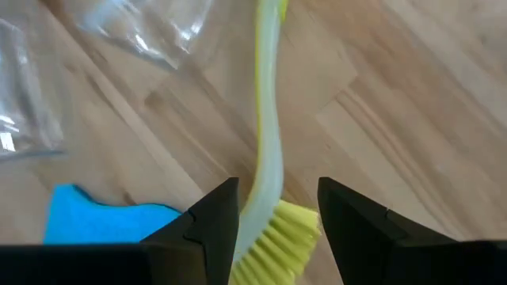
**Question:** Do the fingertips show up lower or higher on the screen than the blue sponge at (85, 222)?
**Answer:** The fingertips are higher in the photo.

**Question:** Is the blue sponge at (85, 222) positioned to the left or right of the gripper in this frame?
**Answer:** I'm going with left.

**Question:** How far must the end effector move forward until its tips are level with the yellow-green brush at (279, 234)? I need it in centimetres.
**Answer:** Close to 1.7 cm.

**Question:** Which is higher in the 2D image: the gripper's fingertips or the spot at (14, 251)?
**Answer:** In the 2D image, the gripper's fingertips appear higher than the spot at (14, 251).

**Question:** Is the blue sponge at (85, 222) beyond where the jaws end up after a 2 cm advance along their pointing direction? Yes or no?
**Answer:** Yes

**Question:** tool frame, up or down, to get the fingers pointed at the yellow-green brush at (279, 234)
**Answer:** You'd move down.

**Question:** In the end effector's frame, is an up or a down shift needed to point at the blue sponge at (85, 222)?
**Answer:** The gripper should go down.

